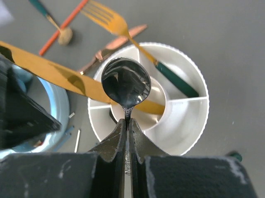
### What distance separates the black spoon at pixel column 125, row 82 from the camera?
1) 135 millimeters
2) 539 millimeters
3) 339 millimeters
4) 214 millimeters
1

### Tell me how far into the scene the surface at column 135, row 120 sits, measured from the camera.
1) 138 millimeters
2) 274 millimeters
3) 70 millimeters
4) 35 millimeters
1

### the depth at the surface at column 252, row 171?
1) 434 millimeters
2) 237 millimeters
2

### Distance of the surface at column 220, row 115 from the lens?
1) 151 millimeters
2) 89 millimeters
3) 255 millimeters
3

